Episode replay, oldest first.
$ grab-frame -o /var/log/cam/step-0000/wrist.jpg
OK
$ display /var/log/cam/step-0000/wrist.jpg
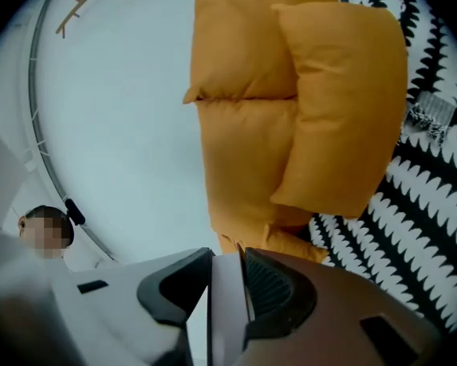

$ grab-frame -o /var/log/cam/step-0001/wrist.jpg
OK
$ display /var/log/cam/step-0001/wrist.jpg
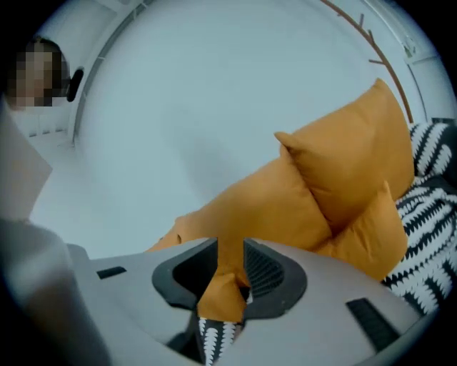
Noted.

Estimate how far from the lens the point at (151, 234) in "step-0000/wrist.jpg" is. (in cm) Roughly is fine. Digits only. 89
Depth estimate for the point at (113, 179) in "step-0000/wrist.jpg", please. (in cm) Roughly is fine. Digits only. 62
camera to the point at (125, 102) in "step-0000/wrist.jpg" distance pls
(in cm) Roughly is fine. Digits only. 39
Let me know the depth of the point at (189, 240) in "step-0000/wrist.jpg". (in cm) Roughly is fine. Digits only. 88
